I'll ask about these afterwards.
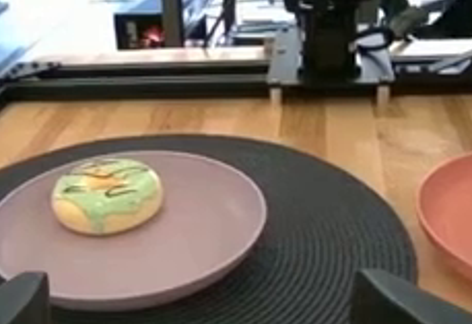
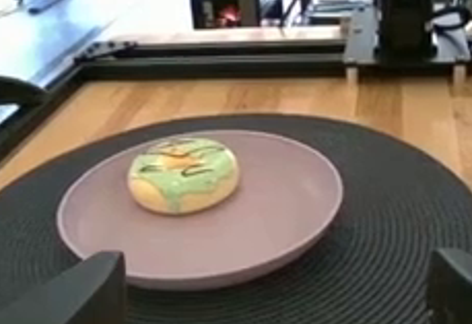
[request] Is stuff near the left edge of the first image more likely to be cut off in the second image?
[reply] No.
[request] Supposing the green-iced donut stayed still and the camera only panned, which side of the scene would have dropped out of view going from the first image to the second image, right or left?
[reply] Right.
